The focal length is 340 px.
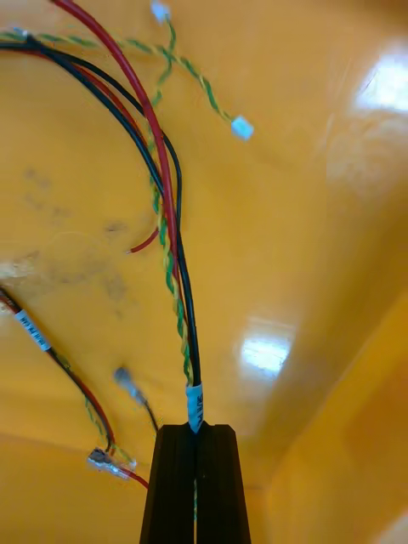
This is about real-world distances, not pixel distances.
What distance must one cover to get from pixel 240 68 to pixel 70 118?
63 mm

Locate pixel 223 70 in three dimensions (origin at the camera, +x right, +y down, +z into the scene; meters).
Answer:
(0.009, -0.070, 0.115)

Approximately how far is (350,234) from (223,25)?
0.094 m

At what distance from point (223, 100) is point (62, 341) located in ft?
0.437

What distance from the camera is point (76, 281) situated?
0.153 meters

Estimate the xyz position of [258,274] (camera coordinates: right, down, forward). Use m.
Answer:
(0.028, 0.001, 0.153)

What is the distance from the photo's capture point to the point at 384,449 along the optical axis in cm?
14.9

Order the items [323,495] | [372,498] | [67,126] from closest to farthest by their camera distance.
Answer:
[67,126], [372,498], [323,495]

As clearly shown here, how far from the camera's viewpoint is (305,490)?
190 mm

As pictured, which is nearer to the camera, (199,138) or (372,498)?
(199,138)

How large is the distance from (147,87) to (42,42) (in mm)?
36

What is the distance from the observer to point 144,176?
0.431ft

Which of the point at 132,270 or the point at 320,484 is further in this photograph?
the point at 320,484

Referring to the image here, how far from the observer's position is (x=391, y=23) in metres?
0.109

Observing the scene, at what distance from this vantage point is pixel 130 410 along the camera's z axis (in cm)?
19.3

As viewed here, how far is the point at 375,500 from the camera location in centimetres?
14.7

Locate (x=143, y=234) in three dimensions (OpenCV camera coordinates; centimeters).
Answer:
(-2.3, -1.6, 14.3)

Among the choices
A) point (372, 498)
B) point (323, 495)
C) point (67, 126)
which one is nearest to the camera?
point (67, 126)

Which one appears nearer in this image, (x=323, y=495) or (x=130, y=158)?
(x=130, y=158)

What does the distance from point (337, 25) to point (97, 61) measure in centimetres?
8.1

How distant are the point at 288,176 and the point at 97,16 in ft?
0.281

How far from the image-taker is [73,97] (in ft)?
0.387

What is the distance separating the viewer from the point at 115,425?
199mm
